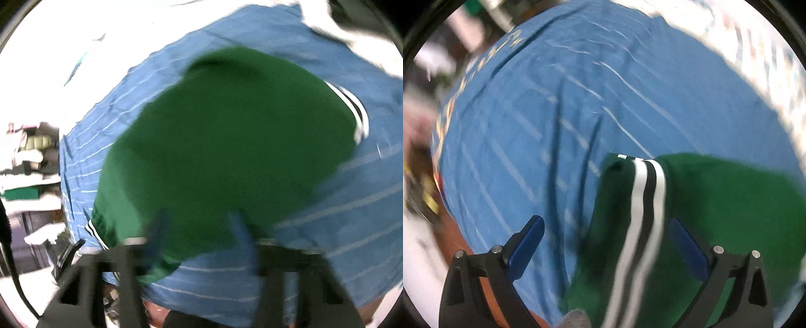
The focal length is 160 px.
Of the spot at column 192, row 200 and the spot at column 197, row 256, nearest the camera position is the spot at column 192, row 200.
Of the two, the spot at column 325, row 238 and the spot at column 192, row 58, the one nearest the camera is the spot at column 325, row 238.
The camera sees the garment located at column 226, row 141 at a depth of 18 centimeters.
In terms of distance to the camera, between the spot at column 302, row 231 and the spot at column 119, row 69 the larger belongs to the spot at column 119, row 69.
